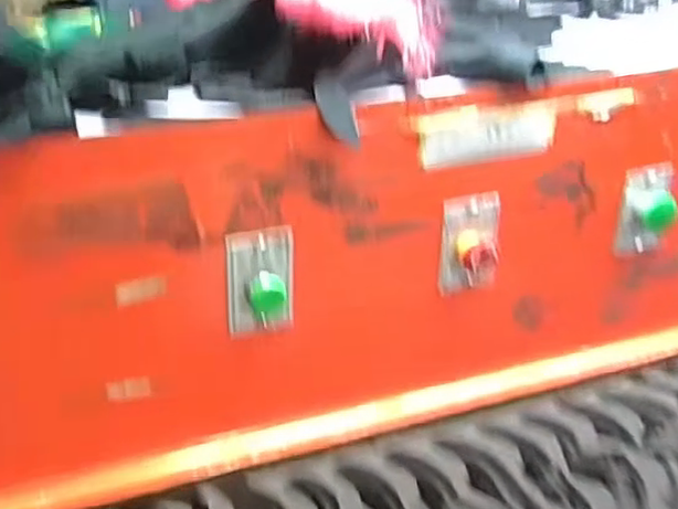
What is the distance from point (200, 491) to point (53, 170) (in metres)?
0.334

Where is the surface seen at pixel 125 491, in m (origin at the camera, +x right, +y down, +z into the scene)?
(-0.195, 0.213, 0.648)

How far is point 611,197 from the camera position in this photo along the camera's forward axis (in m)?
0.778

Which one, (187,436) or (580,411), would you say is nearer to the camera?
(187,436)

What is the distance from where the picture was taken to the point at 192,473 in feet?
2.200

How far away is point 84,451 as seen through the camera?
665 mm

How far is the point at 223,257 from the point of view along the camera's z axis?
60.6cm

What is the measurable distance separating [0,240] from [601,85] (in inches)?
21.90

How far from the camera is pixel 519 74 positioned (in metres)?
0.634

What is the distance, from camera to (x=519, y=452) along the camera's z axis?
75.7 cm

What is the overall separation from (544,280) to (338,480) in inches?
11.71

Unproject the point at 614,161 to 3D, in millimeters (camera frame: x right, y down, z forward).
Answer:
(270, -96, 760)

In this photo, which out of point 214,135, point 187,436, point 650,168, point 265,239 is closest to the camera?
point 214,135

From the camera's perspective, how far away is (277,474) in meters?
0.701

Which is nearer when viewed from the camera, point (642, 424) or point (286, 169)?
point (286, 169)

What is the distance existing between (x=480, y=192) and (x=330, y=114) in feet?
0.609

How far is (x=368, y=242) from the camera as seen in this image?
0.667 m

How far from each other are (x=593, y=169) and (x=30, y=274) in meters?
0.545

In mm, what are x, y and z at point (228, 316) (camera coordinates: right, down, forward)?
(-100, 54, 636)

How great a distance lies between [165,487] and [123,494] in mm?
38

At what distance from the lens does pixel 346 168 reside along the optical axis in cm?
61.8

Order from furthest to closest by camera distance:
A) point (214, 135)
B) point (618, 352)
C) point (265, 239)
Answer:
1. point (618, 352)
2. point (265, 239)
3. point (214, 135)

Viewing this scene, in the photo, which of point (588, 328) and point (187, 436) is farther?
point (588, 328)
